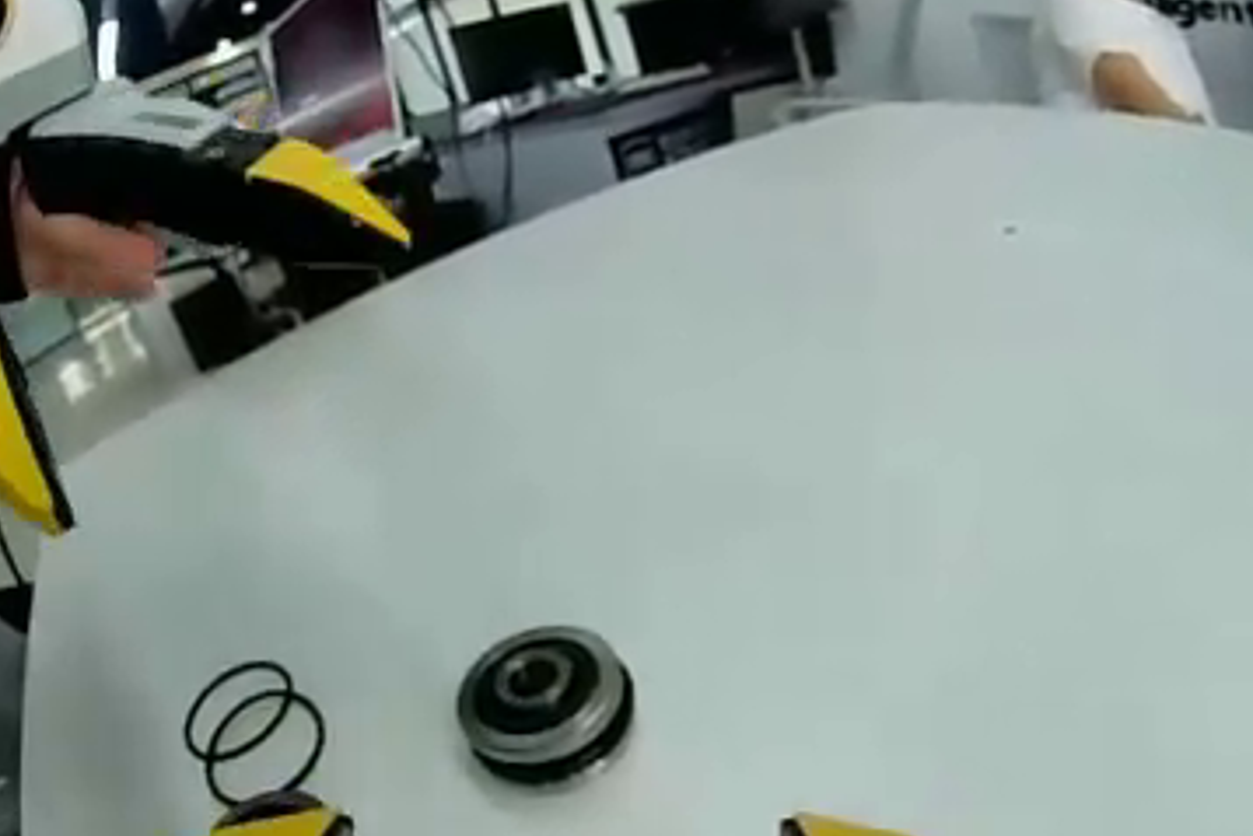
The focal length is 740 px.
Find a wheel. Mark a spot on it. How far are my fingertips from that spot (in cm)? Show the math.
Where the fingertips would meet: at (576, 800), depth ≈ 12.5 cm
Wheel: at (547, 697), depth ≈ 16.6 cm
Ahead = object depth - fingertip depth = 16.6 - 12.5 = 4.1 cm
Right of the fingertips ≈ -0.6 cm
Down from the fingertips ≈ -0.7 cm
Total distance = √(ahead² + right² + down²) = √(4.1² + (-0.6)² + (-0.7)²) = 4.2 cm
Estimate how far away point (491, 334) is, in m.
0.46
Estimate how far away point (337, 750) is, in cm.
19.4
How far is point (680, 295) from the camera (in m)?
0.42
